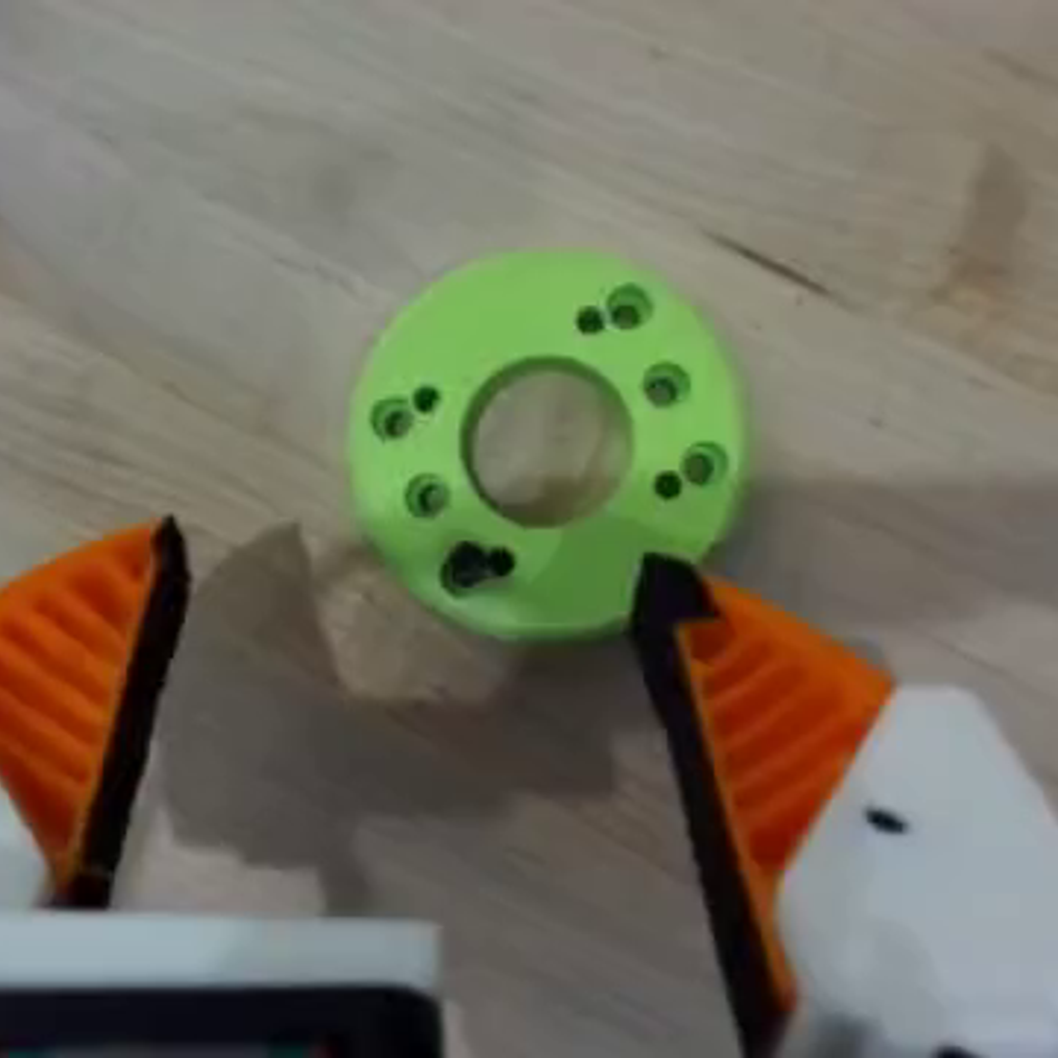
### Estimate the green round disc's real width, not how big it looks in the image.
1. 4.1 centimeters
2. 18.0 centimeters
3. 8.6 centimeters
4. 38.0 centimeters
3

